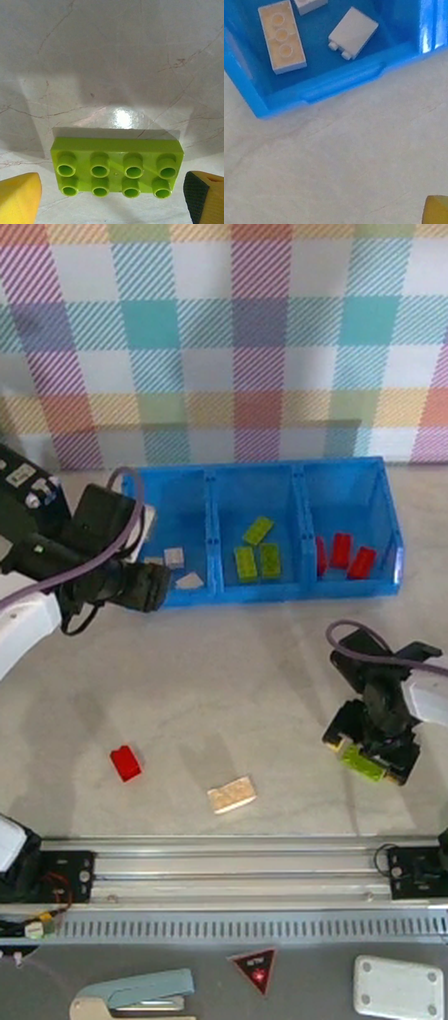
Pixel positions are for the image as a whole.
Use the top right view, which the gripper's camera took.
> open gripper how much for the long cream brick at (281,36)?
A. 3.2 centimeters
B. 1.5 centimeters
A.
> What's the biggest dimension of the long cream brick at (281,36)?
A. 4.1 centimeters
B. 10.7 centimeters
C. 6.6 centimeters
C.
